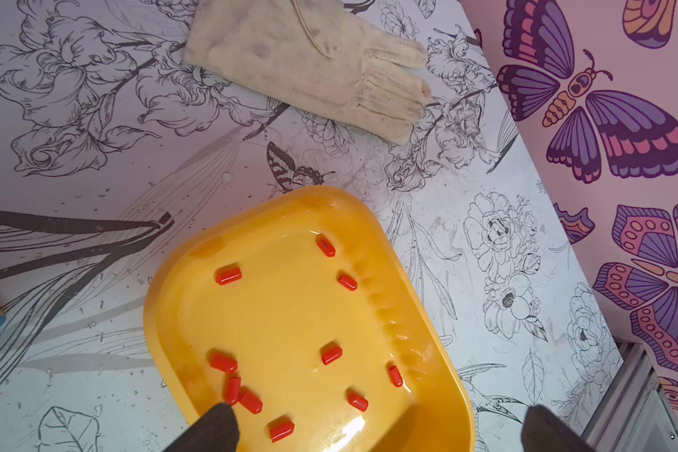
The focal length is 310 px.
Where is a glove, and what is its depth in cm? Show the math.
Position in the image: (308, 54)
Edge pixels: (199, 1), (431, 95)
Size in pixels = sqrt((431 - 199)^2 + (95 - 1)^2) = 250 px
Physical size ≈ 24.8 cm
Depth = focal length * physical size / size in pixels = 310 * 24.8 / 250 = 30.8 cm
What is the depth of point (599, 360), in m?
0.463
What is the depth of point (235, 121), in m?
0.279
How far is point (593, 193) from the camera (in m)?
0.489
